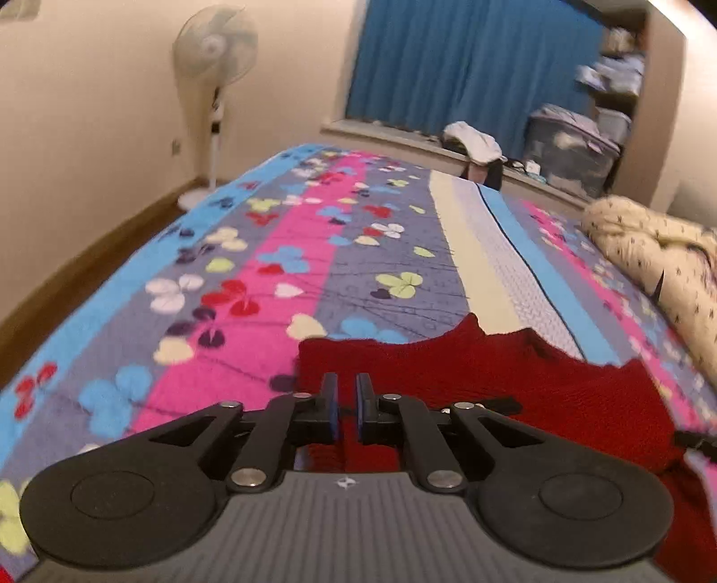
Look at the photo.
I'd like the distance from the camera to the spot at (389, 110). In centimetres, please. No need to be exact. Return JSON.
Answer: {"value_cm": 211}
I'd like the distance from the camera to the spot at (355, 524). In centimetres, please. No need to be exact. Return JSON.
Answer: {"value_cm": 5}
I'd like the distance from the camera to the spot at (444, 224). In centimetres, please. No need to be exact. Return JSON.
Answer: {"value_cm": 74}
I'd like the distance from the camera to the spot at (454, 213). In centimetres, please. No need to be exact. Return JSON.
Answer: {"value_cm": 82}
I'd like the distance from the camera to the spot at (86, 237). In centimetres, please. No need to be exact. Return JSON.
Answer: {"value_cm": 103}
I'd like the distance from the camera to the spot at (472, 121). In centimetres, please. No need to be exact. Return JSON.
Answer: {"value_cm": 205}
